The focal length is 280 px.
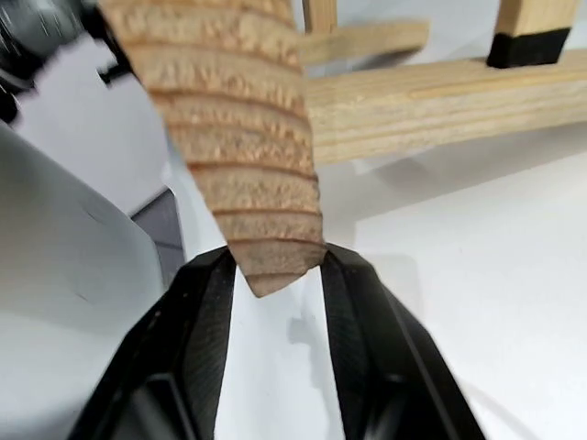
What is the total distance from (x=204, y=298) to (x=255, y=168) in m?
0.04

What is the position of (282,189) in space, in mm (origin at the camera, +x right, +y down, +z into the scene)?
(-2, -13, 77)

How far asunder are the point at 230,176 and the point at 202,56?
0.03 meters

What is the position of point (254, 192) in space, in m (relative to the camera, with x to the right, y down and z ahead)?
(-0.009, -0.012, 0.075)

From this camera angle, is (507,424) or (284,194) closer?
(284,194)

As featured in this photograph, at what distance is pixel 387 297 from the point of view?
66 millimetres

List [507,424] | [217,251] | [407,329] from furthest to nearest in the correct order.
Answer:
[507,424], [217,251], [407,329]

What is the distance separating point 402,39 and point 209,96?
278 millimetres

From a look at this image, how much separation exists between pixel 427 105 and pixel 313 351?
147 mm

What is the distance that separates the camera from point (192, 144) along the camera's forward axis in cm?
6.7

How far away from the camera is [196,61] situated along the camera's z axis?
0.06 m

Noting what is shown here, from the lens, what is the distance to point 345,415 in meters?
0.07

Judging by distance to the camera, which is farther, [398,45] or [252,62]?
[398,45]

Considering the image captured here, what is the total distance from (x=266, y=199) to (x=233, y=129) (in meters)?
0.02

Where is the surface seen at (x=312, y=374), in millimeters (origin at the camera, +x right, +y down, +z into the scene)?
(15, 85, 171)

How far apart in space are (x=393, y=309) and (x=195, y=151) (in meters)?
0.06

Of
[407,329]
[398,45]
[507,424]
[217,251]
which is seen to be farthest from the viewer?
[398,45]

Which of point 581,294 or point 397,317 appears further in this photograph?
point 581,294

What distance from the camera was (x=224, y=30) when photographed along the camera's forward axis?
0.06 m

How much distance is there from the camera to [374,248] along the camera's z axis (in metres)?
0.19

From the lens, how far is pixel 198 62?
6.2cm

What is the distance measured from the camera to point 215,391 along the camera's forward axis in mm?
73

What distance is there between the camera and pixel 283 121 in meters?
0.07
